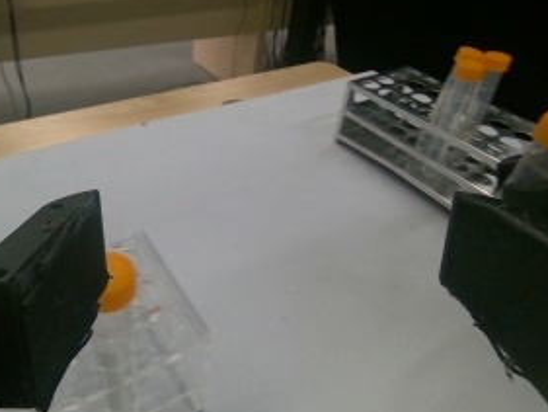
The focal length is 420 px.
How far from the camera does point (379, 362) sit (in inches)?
11.03

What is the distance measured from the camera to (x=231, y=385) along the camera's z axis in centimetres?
24.9

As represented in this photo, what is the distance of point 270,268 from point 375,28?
4.219ft

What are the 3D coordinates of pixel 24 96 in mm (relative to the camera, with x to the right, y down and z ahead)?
(-869, -382, 1388)

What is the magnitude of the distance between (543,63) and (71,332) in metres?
1.20

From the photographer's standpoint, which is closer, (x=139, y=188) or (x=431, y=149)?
(x=139, y=188)

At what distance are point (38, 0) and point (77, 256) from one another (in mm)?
1523

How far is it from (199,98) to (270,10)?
4.490ft

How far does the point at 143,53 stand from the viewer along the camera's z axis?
233.2cm

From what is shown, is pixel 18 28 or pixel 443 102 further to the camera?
pixel 18 28

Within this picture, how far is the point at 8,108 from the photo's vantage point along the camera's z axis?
58.14 inches

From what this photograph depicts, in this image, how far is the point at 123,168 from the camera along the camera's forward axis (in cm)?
39.5

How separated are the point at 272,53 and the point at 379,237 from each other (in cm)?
166.9

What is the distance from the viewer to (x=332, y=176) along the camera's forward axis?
1.434 feet

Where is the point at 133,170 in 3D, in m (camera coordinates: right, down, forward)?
(-0.135, -0.034, 0.395)

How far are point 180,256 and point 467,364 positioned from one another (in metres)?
0.21

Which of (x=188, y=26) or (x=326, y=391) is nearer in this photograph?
(x=326, y=391)

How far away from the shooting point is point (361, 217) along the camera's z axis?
392 millimetres

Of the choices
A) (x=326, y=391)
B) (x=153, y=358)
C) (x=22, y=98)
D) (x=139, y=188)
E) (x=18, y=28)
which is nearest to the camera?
(x=153, y=358)

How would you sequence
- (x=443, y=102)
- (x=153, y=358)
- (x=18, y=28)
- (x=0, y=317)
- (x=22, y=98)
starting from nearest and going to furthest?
1. (x=0, y=317)
2. (x=153, y=358)
3. (x=443, y=102)
4. (x=18, y=28)
5. (x=22, y=98)

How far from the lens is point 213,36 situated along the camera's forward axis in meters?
1.69

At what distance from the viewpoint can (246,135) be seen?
0.48 meters

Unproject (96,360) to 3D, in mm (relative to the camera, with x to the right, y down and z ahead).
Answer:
(-70, 61, 161)
